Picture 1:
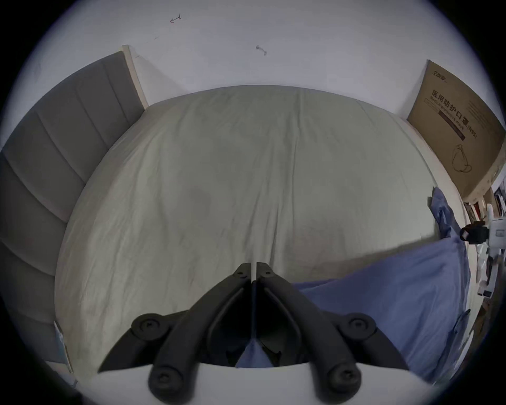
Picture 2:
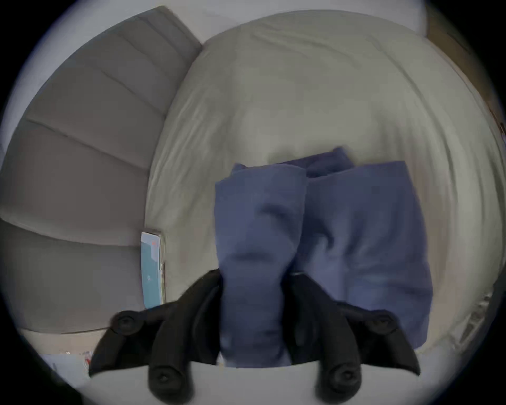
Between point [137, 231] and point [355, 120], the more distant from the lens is point [137, 231].
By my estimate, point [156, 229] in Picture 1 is 188mm from the camera.
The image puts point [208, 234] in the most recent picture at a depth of 189mm.
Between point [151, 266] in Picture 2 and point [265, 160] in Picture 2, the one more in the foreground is point [265, 160] in Picture 2.
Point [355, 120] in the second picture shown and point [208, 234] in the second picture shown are 238mm apart.
